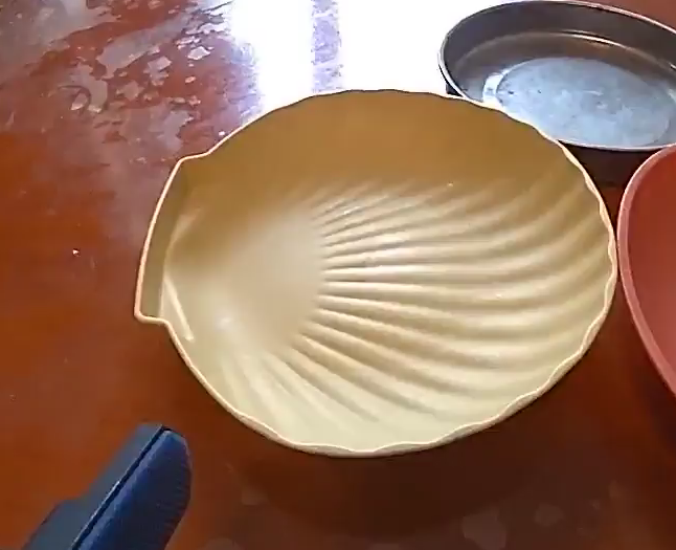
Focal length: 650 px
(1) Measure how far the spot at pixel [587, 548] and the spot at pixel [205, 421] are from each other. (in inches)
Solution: 4.3 inches
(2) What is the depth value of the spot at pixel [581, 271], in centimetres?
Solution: 17.8 centimetres
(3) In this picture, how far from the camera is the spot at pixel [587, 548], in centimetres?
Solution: 14.2 centimetres
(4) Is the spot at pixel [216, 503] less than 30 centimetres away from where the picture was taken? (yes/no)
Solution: yes
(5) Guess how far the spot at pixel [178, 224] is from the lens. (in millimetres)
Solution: 211 millimetres
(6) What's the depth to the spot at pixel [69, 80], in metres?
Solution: 0.336 metres
